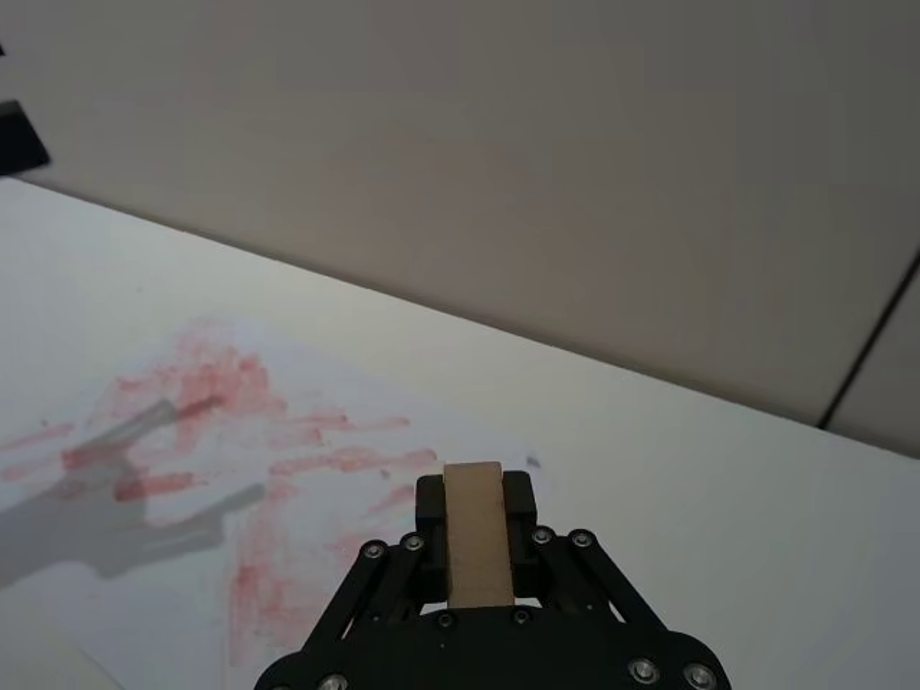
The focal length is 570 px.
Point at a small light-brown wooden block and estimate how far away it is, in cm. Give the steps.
Location: (473, 535)
Opposite edges: (447, 536), (506, 533)
Apparent size = √((506 − 447)² + (536 − 533)²) = 59 px
Physical size ≈ 1.6 cm
Depth = focal length × physical size / apparent size = 570 × 1.6 / 59 = 15.5 cm
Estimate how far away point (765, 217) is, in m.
0.317
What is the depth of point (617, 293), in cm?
38.1
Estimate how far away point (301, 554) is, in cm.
28.5
